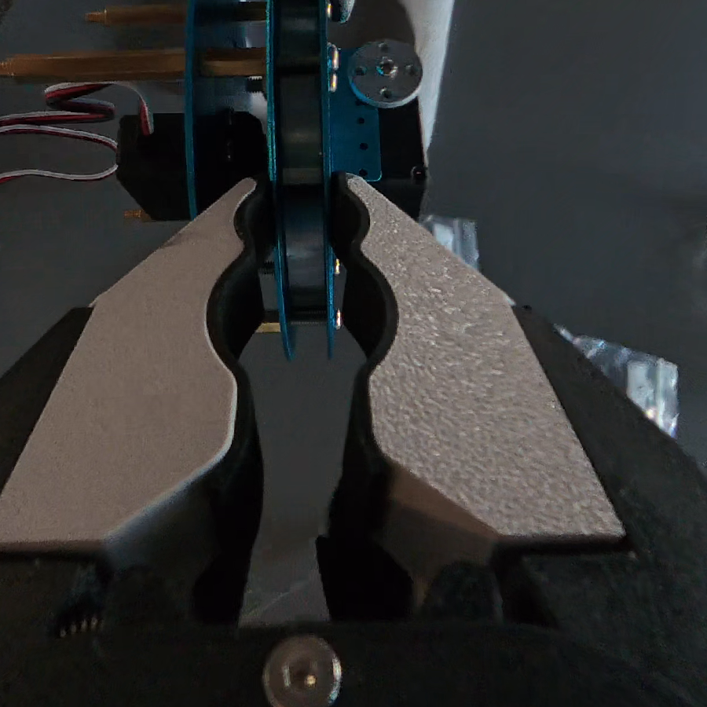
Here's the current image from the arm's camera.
depth reading for the spot at (558, 237) - 12.2 inches
camera depth of the spot at (642, 139) - 13.0 inches
the spot at (338, 697) z-depth - 2.2 inches
the spot at (232, 503) observed depth - 3.0 inches
the spot at (618, 706) distance from viewpoint - 2.2 inches
the spot at (244, 675) depth - 2.2 inches
